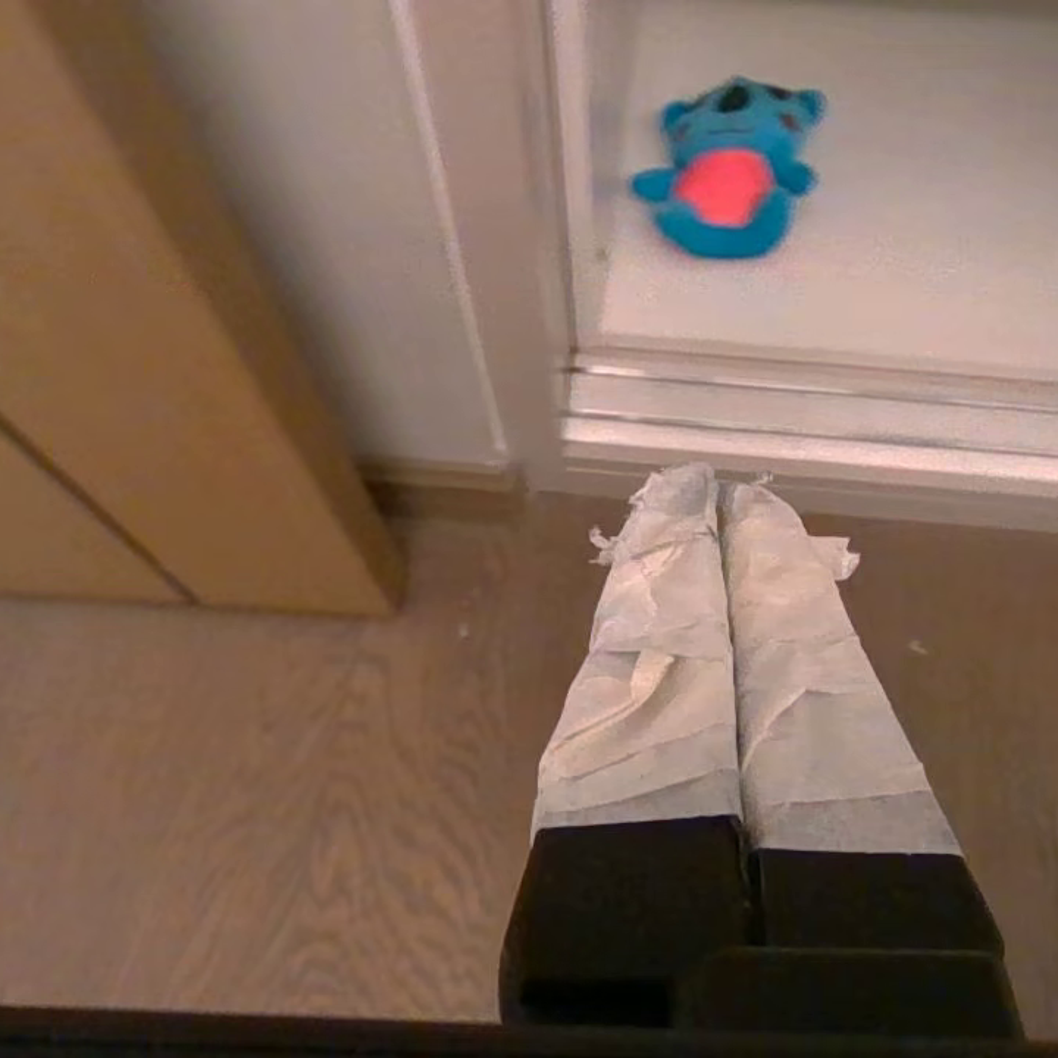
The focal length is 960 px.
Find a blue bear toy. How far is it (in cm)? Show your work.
Location: (725, 193)
Edges: (709, 256), (742, 78)
Apparent size = √((742 - 709)² + (256 - 78)²) = 181 px
True size ≈ 15.2 cm
Depth = focal length × true size / apparent size = 960 × 15.2 / 181 = 80.6 cm
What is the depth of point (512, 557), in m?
0.766
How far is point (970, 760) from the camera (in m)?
0.699
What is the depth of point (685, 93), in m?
0.870
